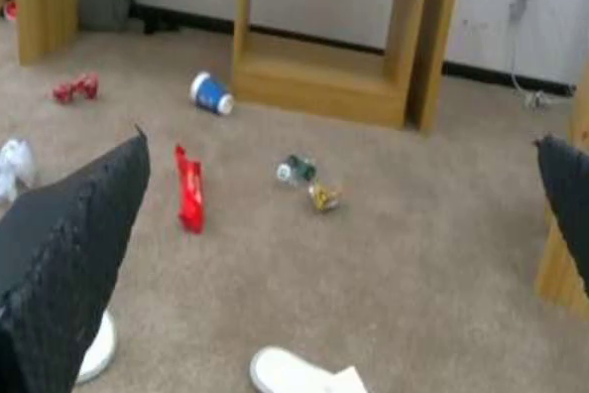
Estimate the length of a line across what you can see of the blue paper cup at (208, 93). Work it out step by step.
Real size ~ 14.2 cm
Edges: (191, 82), (232, 109)
Apparent size = sqrt((232 - 191)**2 + (109 - 82)**2) = 49 px
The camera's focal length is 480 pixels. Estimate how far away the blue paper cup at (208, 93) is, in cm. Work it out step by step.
Depth = focal length * real size / apparent size = 480 * 14.2 / 49 = 139.1 cm
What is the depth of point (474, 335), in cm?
90.2
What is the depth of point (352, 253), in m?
1.04
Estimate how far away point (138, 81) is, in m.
1.58
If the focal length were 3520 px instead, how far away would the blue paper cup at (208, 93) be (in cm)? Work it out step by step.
Depth = focal length * real size / apparent size = 3520 * 14.2 / 49 = 1020.1 cm
